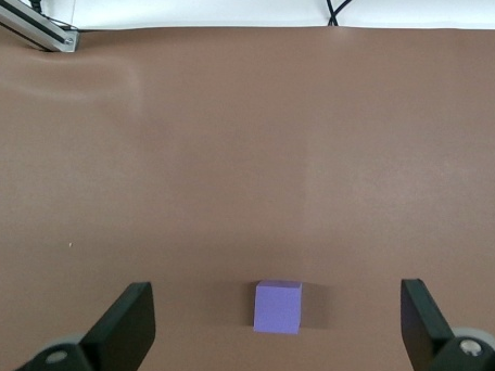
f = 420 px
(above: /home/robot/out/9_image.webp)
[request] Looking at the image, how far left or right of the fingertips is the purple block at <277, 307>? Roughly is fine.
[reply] Left by 24 millimetres.
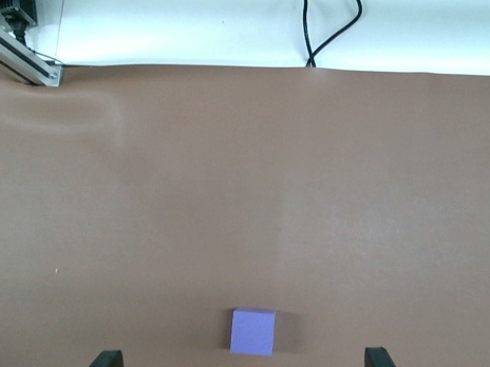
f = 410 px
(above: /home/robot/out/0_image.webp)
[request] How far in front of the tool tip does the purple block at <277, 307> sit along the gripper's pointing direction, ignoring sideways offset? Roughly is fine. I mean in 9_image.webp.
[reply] 383 millimetres.
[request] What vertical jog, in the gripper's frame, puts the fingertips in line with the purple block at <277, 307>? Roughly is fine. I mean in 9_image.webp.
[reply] Down by 219 millimetres.
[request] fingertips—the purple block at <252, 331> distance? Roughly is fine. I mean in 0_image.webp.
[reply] 445 millimetres.
